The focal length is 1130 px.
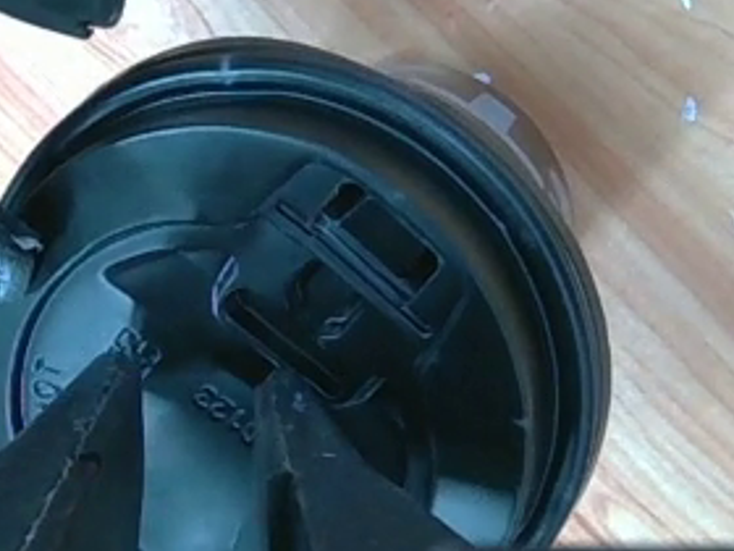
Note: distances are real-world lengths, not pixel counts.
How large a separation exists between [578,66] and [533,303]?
9.8 centimetres

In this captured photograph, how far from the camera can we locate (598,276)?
0.237 m

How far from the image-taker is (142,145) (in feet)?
0.458

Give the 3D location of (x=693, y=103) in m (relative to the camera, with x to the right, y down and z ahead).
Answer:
(0.061, -0.033, 0.221)

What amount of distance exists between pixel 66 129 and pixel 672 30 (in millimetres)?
122

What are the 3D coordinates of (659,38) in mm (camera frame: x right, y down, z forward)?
(55, -45, 220)

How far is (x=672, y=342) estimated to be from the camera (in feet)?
0.776

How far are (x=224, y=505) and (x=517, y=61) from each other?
118 mm

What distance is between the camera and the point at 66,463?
10.3 centimetres

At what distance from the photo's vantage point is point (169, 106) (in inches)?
5.68

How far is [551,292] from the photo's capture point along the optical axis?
14.1cm

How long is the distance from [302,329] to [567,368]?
33 millimetres

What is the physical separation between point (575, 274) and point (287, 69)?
44 millimetres

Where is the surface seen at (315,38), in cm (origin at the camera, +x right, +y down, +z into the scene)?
(-1.1, -5.0, 23.8)

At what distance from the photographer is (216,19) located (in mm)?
243

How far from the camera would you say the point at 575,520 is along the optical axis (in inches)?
10.04

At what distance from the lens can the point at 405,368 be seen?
139 millimetres
